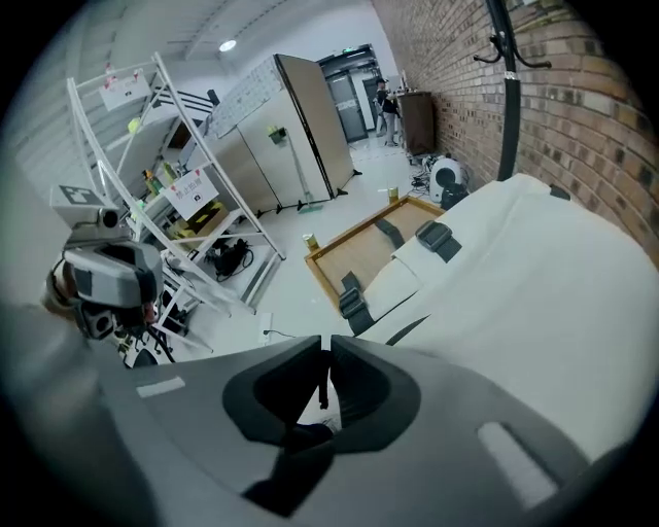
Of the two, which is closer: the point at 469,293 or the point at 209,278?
the point at 469,293

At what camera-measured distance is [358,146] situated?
3.734 metres

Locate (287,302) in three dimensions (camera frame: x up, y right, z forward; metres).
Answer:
(-0.304, -0.297, 1.105)

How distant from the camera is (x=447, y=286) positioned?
0.382ft

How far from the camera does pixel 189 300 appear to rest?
1.492 meters

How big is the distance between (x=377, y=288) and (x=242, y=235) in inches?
44.58

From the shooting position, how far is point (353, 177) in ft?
7.490

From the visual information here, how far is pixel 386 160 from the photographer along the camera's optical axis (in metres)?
2.485

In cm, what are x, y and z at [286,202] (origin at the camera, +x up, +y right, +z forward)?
(88.3, -62.4, 222.0)

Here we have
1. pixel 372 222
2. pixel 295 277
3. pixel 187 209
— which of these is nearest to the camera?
pixel 372 222

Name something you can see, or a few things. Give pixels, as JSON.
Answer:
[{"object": "thin black strip", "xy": [321, 386]}]

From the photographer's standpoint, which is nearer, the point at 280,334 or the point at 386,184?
the point at 280,334

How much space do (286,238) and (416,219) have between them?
1569mm

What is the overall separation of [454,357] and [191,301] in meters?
2.298

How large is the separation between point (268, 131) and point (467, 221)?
2077mm

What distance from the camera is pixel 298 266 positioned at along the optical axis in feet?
4.392

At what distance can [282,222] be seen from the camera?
2.004 metres

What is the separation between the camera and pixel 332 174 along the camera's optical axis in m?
1.851
